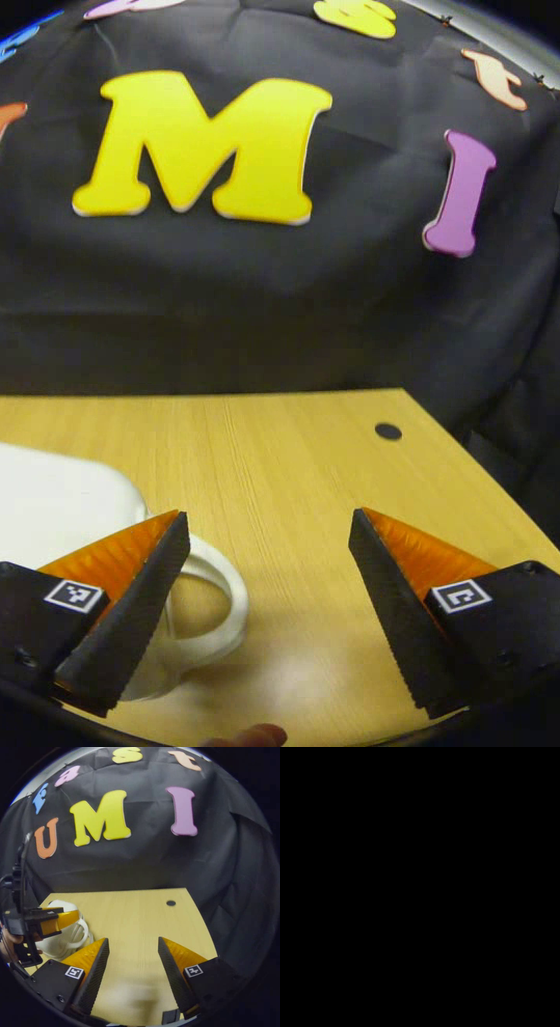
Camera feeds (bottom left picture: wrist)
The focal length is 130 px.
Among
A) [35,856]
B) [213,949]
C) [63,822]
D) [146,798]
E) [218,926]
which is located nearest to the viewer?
[213,949]

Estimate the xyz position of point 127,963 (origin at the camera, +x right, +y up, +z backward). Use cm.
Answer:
(-3.9, -31.1, -36.0)

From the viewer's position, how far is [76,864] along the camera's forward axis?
711mm

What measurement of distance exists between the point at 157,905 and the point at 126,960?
36.1 centimetres

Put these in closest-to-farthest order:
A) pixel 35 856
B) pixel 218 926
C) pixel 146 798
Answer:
1. pixel 146 798
2. pixel 35 856
3. pixel 218 926

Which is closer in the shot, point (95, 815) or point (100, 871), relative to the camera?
point (95, 815)

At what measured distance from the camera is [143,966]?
34.5 centimetres

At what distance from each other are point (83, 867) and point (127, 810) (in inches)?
18.65

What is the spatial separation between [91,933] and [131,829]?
2.004 feet

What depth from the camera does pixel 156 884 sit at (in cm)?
75.6

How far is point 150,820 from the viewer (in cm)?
53.5

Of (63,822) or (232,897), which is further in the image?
(232,897)

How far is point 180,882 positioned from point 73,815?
82.2 centimetres

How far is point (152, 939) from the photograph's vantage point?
45.5 centimetres

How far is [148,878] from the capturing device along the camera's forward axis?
2.412 ft

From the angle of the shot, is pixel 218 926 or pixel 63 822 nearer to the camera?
pixel 63 822

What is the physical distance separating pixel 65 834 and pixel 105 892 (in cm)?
52.2

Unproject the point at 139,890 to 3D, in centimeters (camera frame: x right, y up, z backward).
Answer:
(-0.3, -2.4, -79.0)

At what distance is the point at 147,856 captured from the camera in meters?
0.65

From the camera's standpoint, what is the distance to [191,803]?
18.53 inches

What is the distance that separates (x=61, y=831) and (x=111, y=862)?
0.44 metres

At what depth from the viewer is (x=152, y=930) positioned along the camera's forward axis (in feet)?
1.62

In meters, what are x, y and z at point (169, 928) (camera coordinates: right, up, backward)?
(0.130, -0.204, -0.497)
